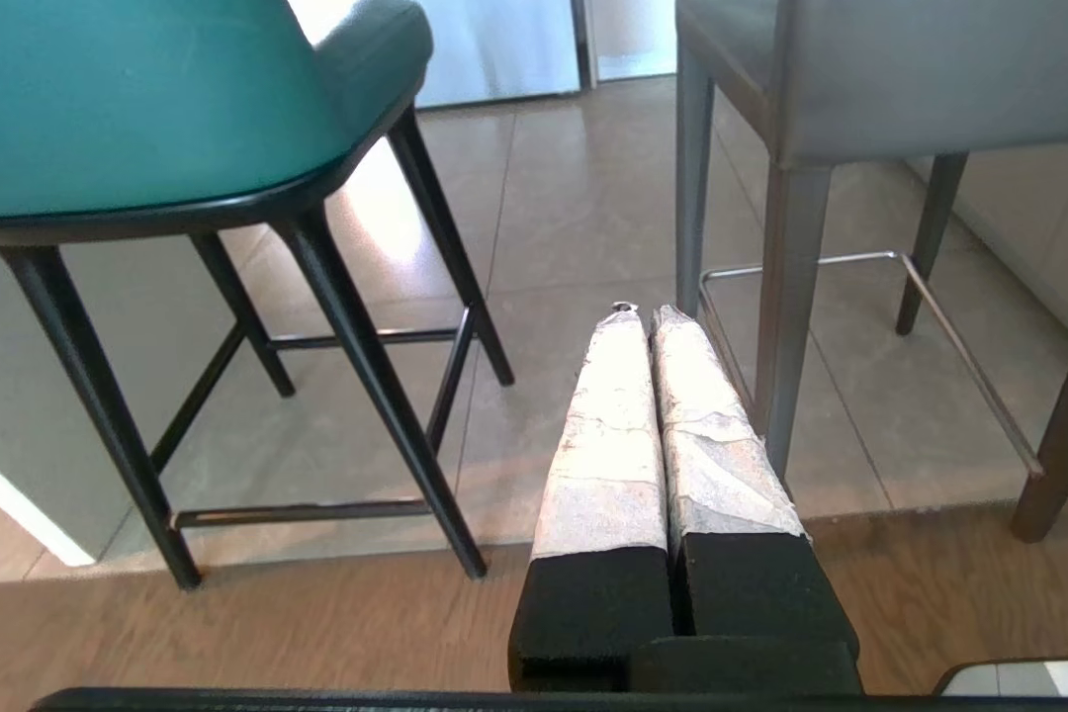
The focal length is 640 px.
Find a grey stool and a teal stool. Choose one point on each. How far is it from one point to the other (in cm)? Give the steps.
Grey stool: at (944, 69), depth: about 44.0 cm
Teal stool: at (143, 100), depth: about 42.0 cm
Gap in the image plane: about 54.2 cm
Depth gap = 44.0 - 42.0 = 2.0 cm
Distance = sqrt(gap in the image plane^2 + depth gap^2) = sqrt(54.2^2 + 2.0^2) = 54.2 cm
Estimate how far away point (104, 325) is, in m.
0.963
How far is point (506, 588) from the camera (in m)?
0.834
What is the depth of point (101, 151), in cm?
44.5
